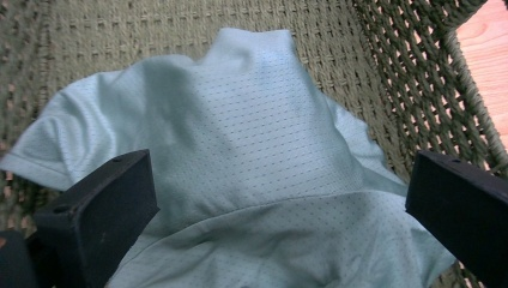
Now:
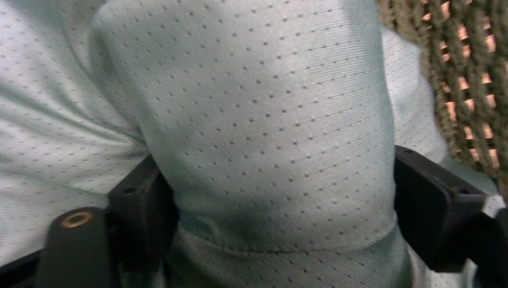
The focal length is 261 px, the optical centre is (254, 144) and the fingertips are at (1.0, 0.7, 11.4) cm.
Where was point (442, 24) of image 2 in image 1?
[402, 114]
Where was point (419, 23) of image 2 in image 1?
[390, 113]
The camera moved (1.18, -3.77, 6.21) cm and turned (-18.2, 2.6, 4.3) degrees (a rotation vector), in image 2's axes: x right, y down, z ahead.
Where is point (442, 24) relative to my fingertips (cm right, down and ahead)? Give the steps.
Match in image 1: (402, 114)
Lens distortion: small
Corrected for the turn = (402, 114) rotated by (18.2, -2.6, -4.3) degrees = (394, 14)
Parallax in x = 394 - 442 = -48 px
Pixels from centre = 394 - 254 = 140 px
Depth = (focal length · move right - pixels from centre · move ahead) / parallax = (261 · 1.18 - 140 · 6.21) / (-48) = (307.98 - 869.4) / (-48) = -561.42 / (-48) = 11.7 cm
Right of the camera = (x - centre x) · depth / focal length = (442 - 254) · 11.7 / 261 = 8.4 cm
Down from the camera = (y - centre y) · depth / focal length = (24 - 144) · 11.7 / 261 = -5.4 cm
From the fingertips = (right, down, depth) - fingertips = (8.4, -5.4, 11.7) - (1.0, 0.7, 11.4) = (7.4, -6.1, 0.3) cm
Between the fingers? no
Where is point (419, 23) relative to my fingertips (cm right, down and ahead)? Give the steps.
Match in image 1: (390, 113)
Lens distortion: small
Corrected for the turn = (390, 113) rotated by (18.2, -2.6, -4.3) degrees = (382, 13)
Parallax in x = 382 - 419 = -37 px
Pixels from centre = 382 - 254 = 128 px
Depth = (focal length · move right - pixels from centre · move ahead) / parallax = (261 · 1.18 - 128 · 6.21) / (-37) = (307.98 - 794.88) / (-37) = -486.9 / (-37) = 13.2 cm
Right of the camera ≈ 8.5 cm
Down from the camera ≈ -6.2 cm
From the fingertips = (right, down, depth) - fingertips = (8.5, -6.2, 13.2) - (1.0, 0.7, 11.4) = (7.5, -6.9, 1.8) cm
Between the fingers? no
